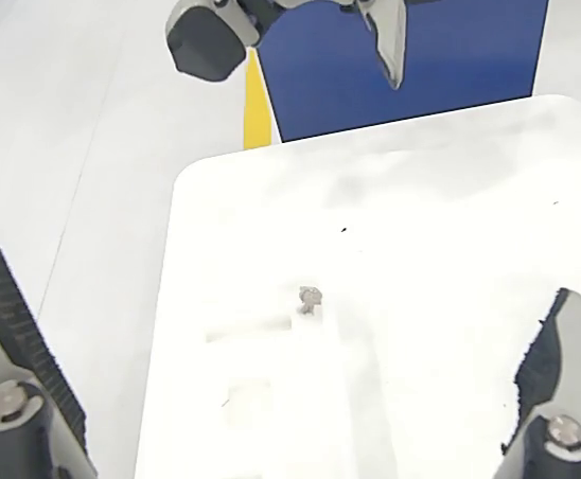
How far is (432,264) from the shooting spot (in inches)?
23.04

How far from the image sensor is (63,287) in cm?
151.5

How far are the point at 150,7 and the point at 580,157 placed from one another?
245.1 cm

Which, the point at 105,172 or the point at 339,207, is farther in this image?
the point at 105,172

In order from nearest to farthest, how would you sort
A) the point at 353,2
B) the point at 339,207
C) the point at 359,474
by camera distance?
the point at 353,2
the point at 359,474
the point at 339,207

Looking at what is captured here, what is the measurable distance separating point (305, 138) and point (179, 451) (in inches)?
19.19

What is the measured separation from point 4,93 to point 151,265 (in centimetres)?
146.5

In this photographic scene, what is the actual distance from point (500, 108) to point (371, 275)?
338mm

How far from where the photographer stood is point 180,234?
0.701 meters

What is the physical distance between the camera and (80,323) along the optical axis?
1.414m

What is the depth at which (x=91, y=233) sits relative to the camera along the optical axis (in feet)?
5.369

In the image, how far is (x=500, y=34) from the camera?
27.81 inches

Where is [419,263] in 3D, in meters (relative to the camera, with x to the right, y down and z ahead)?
(0.149, 0.028, 0.589)

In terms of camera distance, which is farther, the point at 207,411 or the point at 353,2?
the point at 207,411

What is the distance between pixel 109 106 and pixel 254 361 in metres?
1.849

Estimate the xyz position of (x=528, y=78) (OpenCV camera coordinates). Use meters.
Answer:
(0.353, -0.238, 0.755)

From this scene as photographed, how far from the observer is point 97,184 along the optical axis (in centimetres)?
179.0

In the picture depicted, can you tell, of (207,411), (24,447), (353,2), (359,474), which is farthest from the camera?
(207,411)

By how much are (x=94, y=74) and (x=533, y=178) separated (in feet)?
6.965

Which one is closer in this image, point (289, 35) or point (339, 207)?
point (339, 207)

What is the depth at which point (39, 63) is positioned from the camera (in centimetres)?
246.6

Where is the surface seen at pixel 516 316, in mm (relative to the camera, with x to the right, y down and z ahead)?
(236, 80, 521)

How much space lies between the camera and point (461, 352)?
0.508 metres
